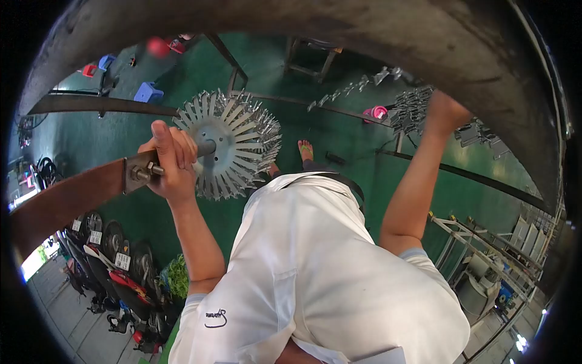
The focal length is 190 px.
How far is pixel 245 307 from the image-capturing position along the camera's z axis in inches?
6.56

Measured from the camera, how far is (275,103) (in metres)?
1.28

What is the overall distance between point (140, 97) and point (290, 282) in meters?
1.82

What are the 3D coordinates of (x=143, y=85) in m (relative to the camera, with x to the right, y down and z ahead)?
(-1.348, -0.843, 1.091)

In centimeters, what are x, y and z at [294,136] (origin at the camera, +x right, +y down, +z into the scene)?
(0.2, -32.7, 138.1)

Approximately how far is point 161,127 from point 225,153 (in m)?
0.19

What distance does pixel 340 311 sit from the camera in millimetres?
139

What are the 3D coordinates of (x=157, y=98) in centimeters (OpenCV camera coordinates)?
(-119.2, -70.8, 118.6)

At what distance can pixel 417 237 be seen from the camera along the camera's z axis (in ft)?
0.95

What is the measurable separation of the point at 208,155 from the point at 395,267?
1.153ft

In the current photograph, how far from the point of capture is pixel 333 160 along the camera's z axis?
1474 millimetres

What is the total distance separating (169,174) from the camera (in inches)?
6.43

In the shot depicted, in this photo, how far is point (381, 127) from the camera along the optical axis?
56.84 inches

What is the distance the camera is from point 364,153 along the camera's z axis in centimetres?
150.6

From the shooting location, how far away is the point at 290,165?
1432mm

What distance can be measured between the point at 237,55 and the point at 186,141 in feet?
6.87
